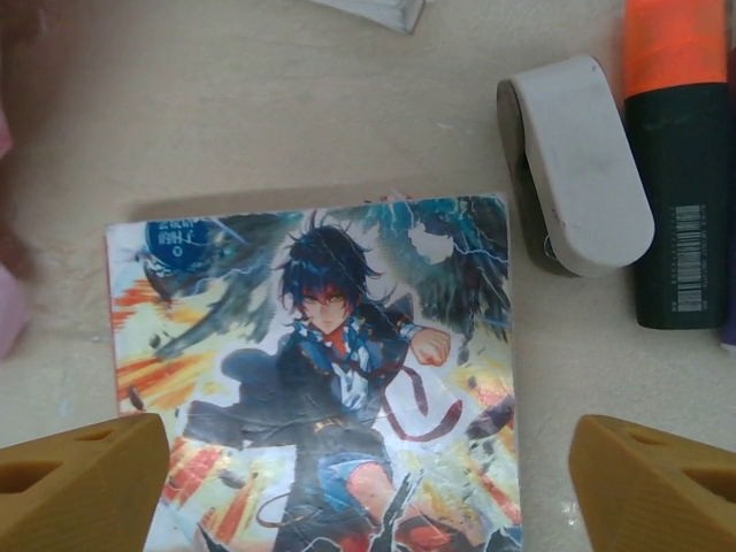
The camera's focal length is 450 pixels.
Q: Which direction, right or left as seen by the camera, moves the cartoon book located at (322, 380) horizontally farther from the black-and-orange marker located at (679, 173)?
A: left
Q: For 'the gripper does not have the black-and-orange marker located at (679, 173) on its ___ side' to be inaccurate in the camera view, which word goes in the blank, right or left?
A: right
